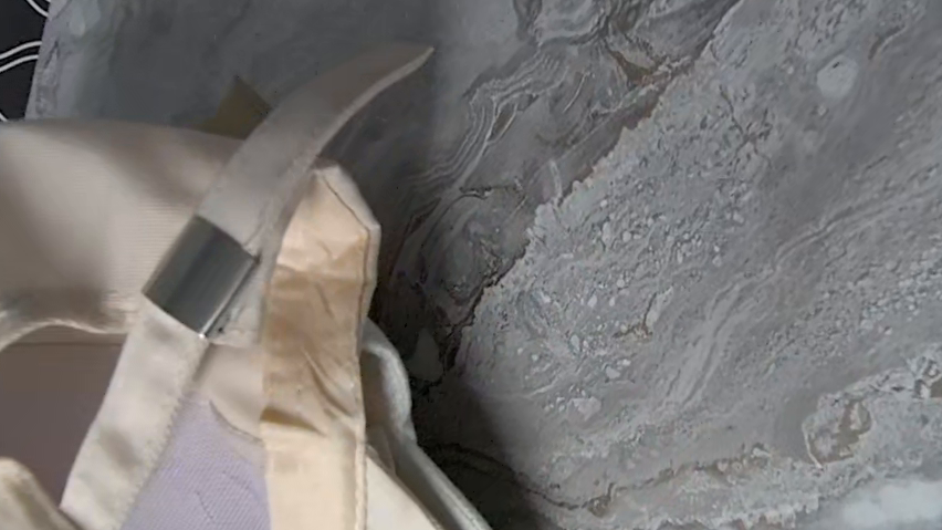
(1) How far away does the grey metal buckle sit from the point where this was shot (cm)?
Solution: 17.5 cm.
(2) width of the grey metal buckle (cm)?
Solution: 1.9 cm.
